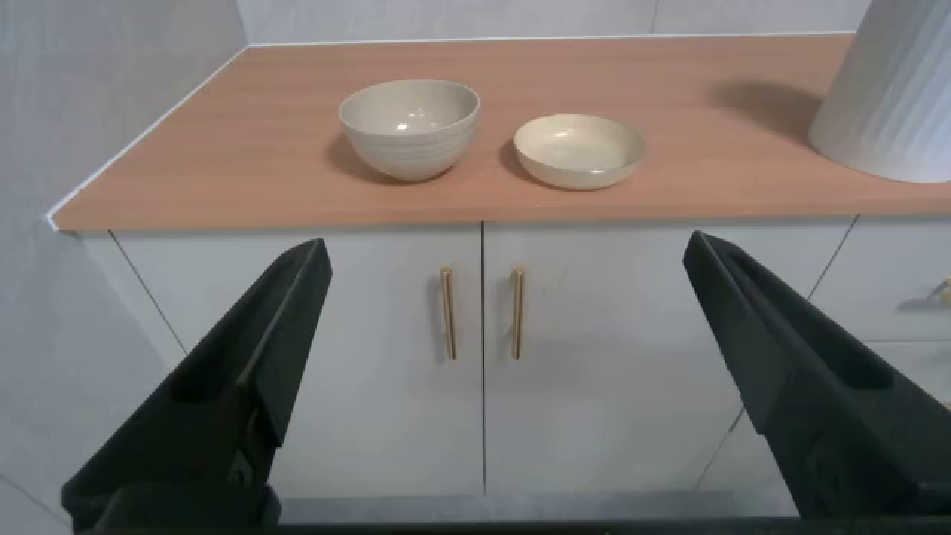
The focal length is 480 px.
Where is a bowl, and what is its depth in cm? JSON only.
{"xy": [407, 118], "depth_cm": 55.3}
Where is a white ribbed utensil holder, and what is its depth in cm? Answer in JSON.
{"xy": [880, 131], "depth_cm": 48.9}
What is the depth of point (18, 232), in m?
0.44
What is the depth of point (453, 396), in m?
0.71
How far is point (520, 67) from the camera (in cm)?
79.6
